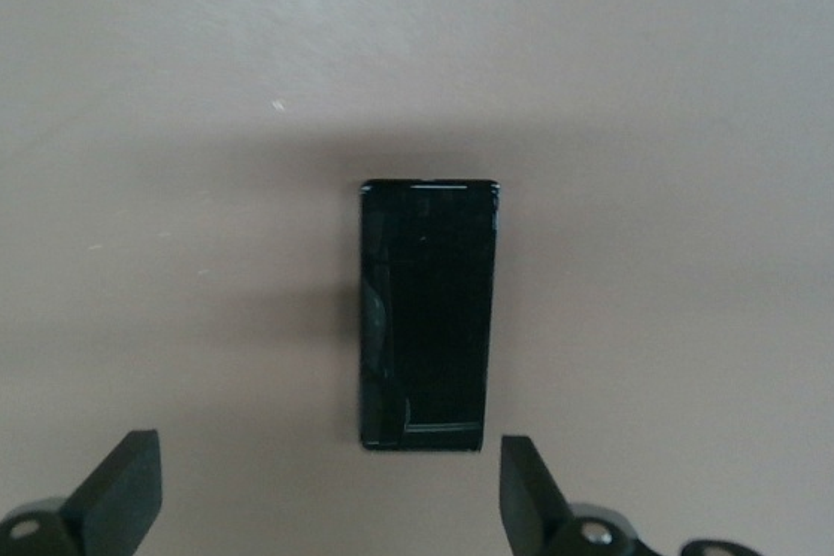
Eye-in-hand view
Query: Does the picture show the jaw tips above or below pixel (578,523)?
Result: above
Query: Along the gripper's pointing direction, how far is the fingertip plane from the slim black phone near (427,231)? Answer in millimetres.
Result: about 132mm
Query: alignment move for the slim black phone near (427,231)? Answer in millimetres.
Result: right 39mm, up 48mm
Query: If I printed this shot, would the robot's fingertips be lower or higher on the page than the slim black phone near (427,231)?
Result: lower
